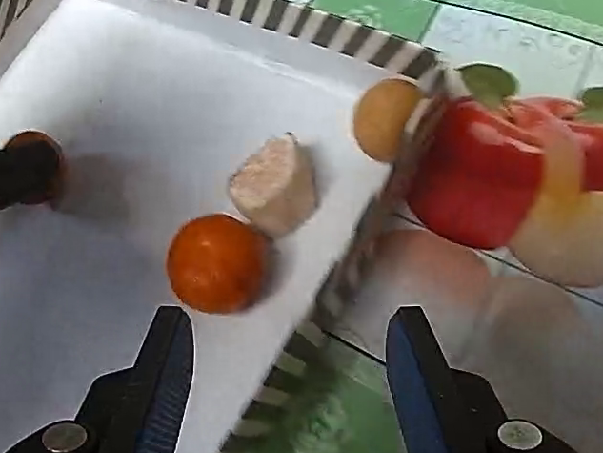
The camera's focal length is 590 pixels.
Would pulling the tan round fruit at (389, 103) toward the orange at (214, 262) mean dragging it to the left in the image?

Yes

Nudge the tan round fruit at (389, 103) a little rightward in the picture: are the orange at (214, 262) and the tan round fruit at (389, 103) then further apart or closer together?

Further apart

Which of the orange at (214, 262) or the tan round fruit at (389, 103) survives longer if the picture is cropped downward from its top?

The orange

